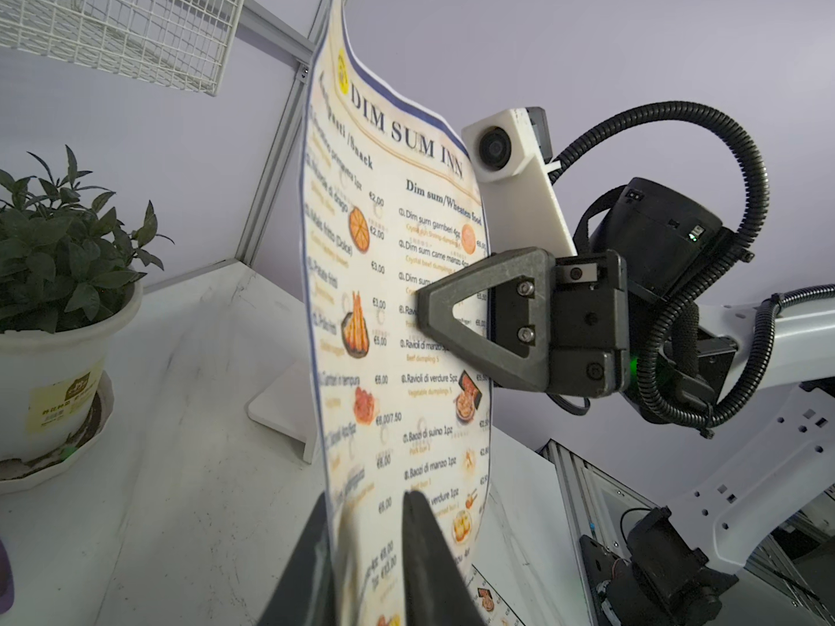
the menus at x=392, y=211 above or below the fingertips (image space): Above
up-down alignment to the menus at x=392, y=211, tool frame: Up 4.5 cm
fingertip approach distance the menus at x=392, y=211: 8.8 cm
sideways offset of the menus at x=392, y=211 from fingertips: Right 0.6 cm
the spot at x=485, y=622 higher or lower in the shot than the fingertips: Lower
